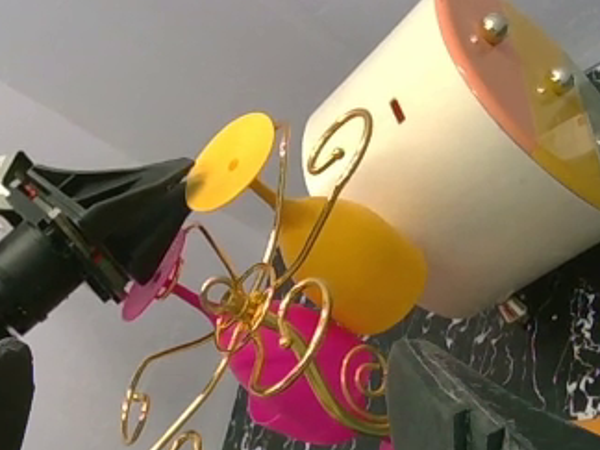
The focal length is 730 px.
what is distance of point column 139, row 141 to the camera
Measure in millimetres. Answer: It's 1099mm away.
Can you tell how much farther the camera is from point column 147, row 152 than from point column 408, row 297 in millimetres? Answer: 603mm, approximately.
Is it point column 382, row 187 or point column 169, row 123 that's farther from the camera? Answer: Point column 169, row 123 is deeper.
